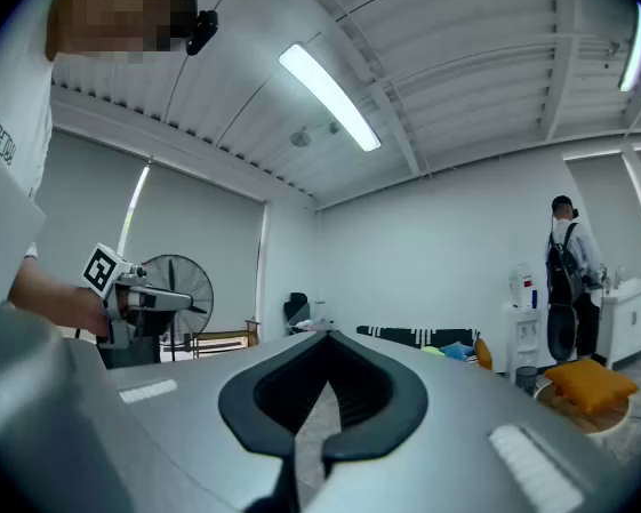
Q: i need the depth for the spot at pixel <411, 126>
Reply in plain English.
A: It's roughly 1.49 meters from the lens.
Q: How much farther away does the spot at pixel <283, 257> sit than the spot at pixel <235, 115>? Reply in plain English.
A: Depth difference is 1.22 meters.
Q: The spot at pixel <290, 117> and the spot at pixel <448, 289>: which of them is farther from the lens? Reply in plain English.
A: I think the spot at pixel <448, 289>.
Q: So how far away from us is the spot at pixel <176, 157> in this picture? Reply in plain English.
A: I'd estimate 1.52 meters.
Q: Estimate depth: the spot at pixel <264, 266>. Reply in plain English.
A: 2.42 meters from the camera.
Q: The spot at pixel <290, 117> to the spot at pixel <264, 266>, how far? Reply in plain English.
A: That's roughly 1.91 meters.
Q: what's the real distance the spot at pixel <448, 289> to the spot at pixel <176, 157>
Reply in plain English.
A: Roughly 3.59 meters.
